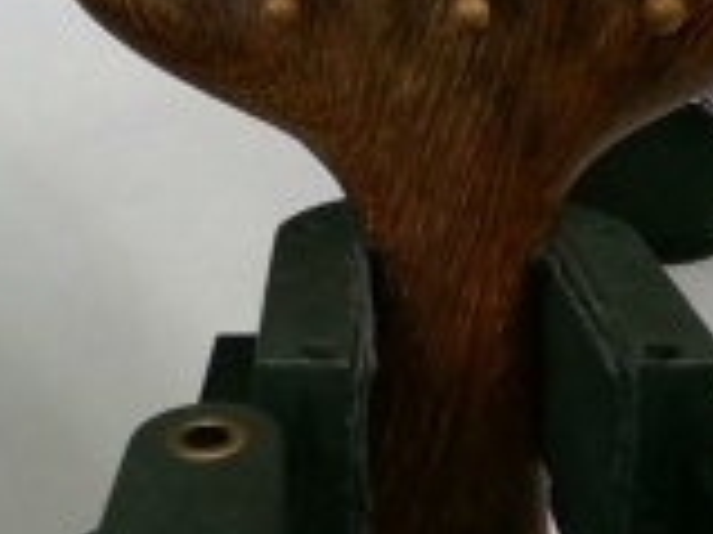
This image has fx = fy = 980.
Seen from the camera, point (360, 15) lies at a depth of 0.09 m.
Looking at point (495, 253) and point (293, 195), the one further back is point (293, 195).
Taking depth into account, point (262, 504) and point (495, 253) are 0.04 m apart.
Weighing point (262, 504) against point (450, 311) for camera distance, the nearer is point (262, 504).
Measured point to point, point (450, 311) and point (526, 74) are 0.02 m apart.
